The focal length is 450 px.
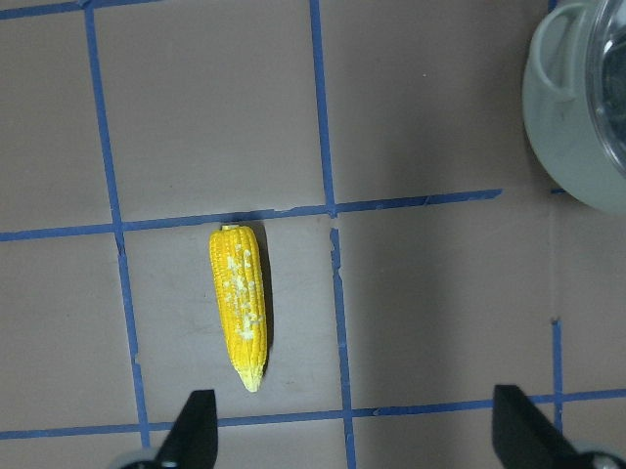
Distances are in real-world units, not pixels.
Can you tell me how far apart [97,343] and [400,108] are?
0.43 m

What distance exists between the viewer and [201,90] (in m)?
0.48

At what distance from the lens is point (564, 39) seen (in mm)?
370

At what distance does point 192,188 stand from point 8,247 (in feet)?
0.72

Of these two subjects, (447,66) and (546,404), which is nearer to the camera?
(447,66)

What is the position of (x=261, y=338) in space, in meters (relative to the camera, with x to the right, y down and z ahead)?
(-0.057, 0.109, 0.481)

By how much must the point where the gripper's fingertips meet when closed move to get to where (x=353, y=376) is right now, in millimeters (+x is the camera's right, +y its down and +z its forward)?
(31, 103, 357)

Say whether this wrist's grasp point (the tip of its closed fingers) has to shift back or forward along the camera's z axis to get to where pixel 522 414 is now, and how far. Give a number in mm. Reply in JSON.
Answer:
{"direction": "back", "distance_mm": 36}

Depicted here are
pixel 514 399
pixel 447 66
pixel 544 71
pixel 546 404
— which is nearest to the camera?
pixel 514 399

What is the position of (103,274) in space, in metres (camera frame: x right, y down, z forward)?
(-0.238, 0.042, 0.509)

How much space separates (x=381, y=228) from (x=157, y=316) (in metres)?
0.27

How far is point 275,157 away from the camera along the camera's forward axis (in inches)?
19.33

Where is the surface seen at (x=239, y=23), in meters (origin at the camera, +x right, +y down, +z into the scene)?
(-0.080, -0.223, 0.475)

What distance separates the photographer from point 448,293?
504 millimetres

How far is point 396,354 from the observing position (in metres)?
0.51

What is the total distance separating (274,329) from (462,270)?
22.0 centimetres

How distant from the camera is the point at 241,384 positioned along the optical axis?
20.56 inches

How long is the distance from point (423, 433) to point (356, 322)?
15.2cm

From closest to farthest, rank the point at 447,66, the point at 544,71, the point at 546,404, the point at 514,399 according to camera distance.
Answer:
1. the point at 514,399
2. the point at 544,71
3. the point at 447,66
4. the point at 546,404

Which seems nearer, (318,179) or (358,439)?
(318,179)

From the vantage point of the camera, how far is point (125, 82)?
48.4cm

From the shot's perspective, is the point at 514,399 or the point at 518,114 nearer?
the point at 514,399

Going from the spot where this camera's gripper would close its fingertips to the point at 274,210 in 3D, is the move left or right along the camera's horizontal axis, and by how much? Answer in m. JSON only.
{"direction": "left", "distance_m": 0.058}

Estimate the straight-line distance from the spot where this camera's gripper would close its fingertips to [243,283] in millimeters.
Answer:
312

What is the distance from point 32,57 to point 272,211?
0.997 ft

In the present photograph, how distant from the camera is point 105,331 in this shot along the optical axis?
51.7 centimetres

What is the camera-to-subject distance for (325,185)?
493 mm
